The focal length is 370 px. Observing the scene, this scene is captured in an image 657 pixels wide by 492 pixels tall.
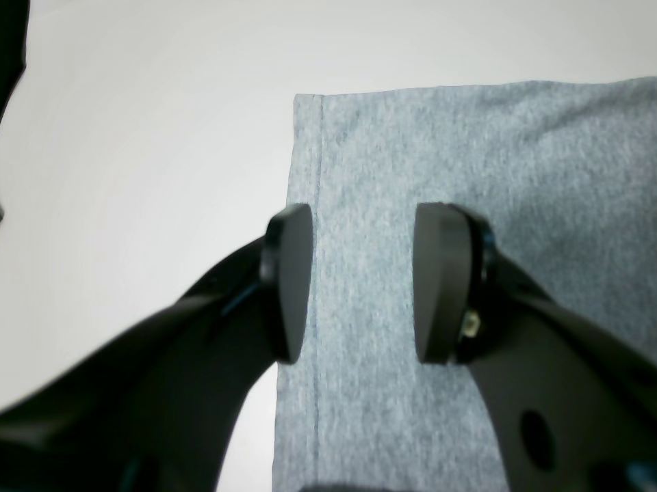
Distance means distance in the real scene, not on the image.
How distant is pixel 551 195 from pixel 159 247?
255 millimetres

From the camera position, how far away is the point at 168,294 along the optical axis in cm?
26.1

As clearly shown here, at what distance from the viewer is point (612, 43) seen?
0.207 meters

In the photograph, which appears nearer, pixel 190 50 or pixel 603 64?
pixel 603 64

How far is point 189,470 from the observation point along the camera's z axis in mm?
71

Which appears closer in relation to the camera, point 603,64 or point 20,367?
point 603,64

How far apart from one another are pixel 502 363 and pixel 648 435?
3.8 cm

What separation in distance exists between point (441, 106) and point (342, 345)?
0.528ft

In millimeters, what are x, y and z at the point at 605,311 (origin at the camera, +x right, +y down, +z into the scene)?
(147, 35, 179)

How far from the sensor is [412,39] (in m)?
0.248

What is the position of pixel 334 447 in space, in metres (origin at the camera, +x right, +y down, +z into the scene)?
(0.004, 0.113, 0.208)

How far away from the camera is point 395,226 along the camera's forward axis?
0.224 m

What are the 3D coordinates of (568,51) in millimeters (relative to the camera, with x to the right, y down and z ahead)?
(149, -122, 214)

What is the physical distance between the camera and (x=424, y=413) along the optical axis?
197 millimetres

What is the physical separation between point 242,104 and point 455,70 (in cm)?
15.0

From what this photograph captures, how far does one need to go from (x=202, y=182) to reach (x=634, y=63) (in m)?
0.288

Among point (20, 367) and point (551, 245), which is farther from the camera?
point (20, 367)

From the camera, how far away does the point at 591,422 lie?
5.3cm

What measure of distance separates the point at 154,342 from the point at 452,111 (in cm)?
21.9

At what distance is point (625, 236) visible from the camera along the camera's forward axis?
18.2 cm

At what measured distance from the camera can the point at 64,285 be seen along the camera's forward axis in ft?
0.948
